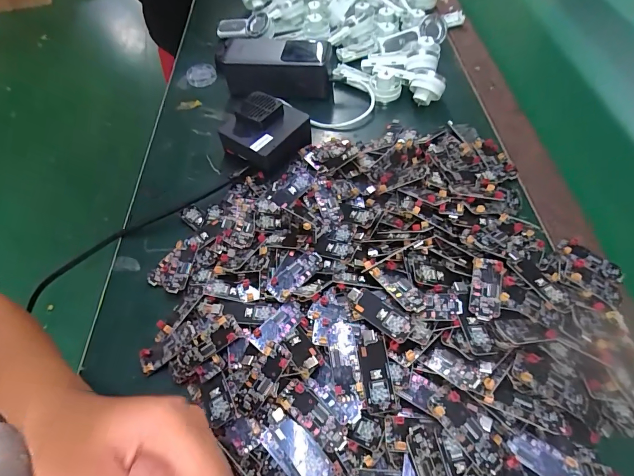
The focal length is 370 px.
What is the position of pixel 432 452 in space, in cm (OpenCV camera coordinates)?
(6.9, 12.7, 21.9)

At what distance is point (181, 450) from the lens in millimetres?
171

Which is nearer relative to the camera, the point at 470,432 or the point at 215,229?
the point at 470,432

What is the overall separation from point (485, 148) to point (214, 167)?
0.287 meters

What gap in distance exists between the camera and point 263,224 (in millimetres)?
335

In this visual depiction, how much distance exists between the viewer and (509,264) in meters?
0.276

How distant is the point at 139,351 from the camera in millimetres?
286

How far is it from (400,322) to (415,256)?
5.6 centimetres

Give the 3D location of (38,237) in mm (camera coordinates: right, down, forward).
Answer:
(-1200, -1, 1584)

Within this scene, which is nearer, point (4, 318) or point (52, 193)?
point (4, 318)

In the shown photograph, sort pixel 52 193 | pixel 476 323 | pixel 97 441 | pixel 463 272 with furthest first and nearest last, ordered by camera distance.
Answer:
pixel 52 193 > pixel 463 272 > pixel 476 323 > pixel 97 441

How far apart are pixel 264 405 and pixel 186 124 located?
346 millimetres

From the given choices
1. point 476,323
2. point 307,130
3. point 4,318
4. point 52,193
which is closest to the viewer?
point 476,323

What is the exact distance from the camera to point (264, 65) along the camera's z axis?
17.53 inches

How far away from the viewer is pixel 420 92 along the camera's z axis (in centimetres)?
43.4

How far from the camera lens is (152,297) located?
0.319 meters

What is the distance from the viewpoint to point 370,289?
0.906ft

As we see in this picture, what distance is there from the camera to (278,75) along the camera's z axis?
0.451 m

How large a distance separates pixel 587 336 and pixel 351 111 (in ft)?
1.150

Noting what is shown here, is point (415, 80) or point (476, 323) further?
point (415, 80)

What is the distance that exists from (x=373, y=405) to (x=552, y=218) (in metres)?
0.267

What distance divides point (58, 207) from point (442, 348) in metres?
1.878

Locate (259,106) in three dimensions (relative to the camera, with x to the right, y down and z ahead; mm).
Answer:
(-62, -141, 393)
